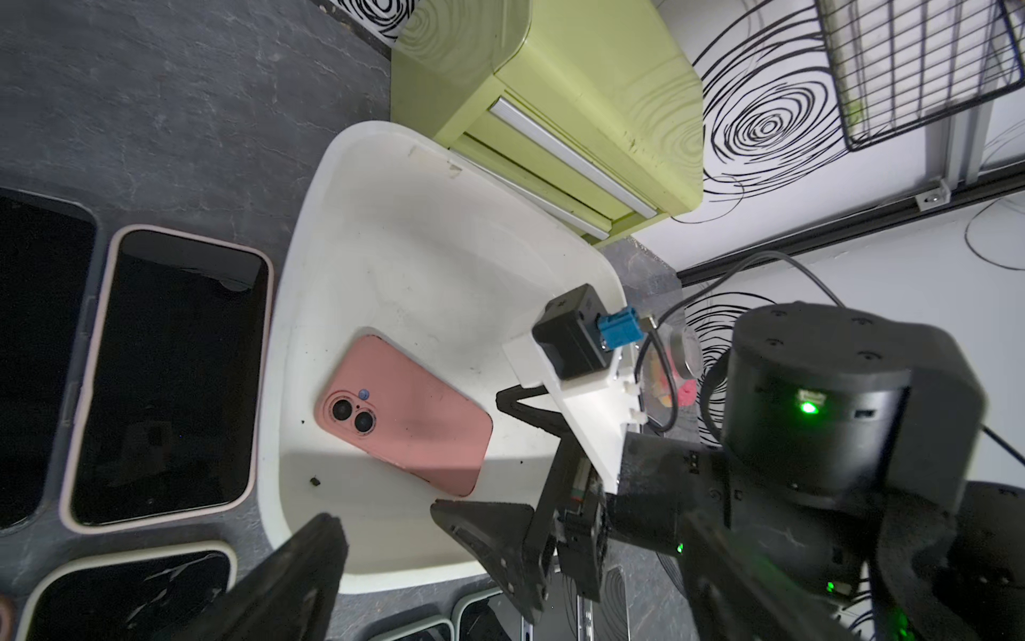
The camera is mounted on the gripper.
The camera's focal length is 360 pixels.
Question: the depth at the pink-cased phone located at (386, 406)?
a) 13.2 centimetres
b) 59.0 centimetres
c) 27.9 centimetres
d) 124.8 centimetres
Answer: c)

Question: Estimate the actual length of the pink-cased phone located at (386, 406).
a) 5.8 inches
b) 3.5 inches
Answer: a)

